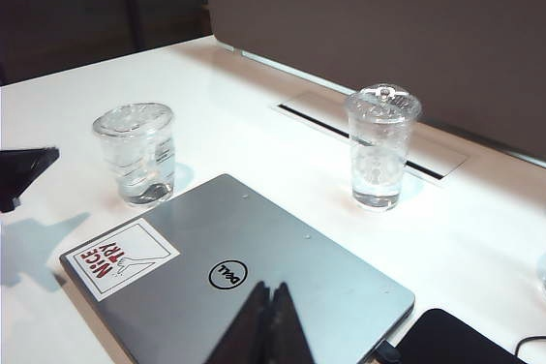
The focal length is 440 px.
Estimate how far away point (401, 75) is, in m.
0.796
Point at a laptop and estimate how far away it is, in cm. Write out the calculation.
Location: (168, 277)
Edges: (65, 270), (372, 268)
Apparent span = √((372 − 65)² + (270 − 268)²) = 307 px
Real span ≈ 33.2 cm
Depth = focal length × real span / apparent span = 440 × 33.2 / 307 = 47.6 cm
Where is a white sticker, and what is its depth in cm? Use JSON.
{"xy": [123, 255], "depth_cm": 49.5}
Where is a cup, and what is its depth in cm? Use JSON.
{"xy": [134, 132], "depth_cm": 54.0}
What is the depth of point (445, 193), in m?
0.623
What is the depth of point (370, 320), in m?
0.416
